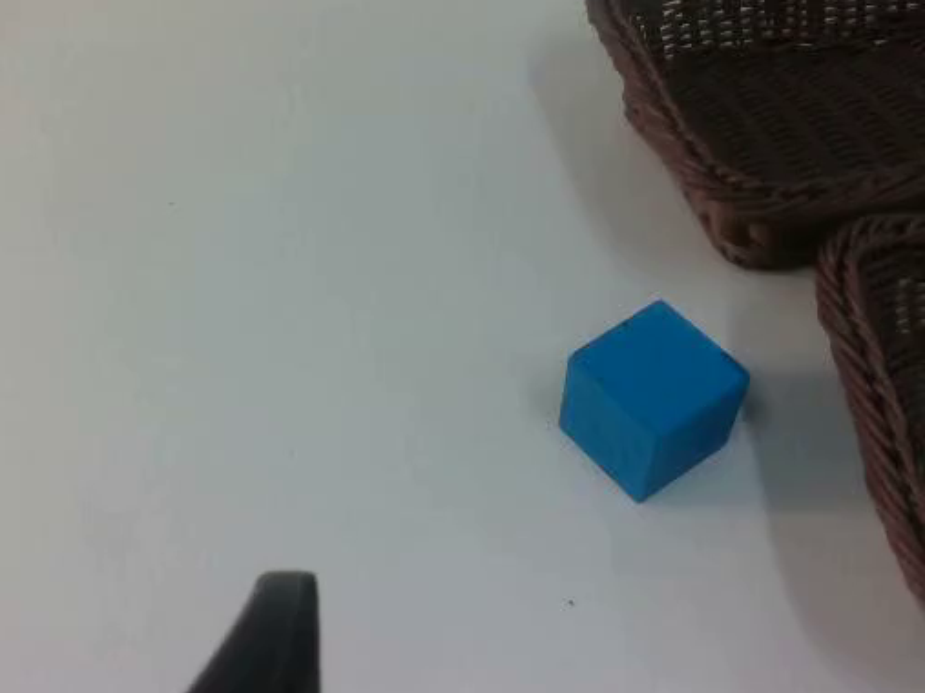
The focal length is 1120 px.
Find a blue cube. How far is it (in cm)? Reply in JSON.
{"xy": [652, 402], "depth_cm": 42.1}
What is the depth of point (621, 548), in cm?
43.6
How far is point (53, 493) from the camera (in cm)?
47.0
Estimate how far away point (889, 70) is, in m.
0.584
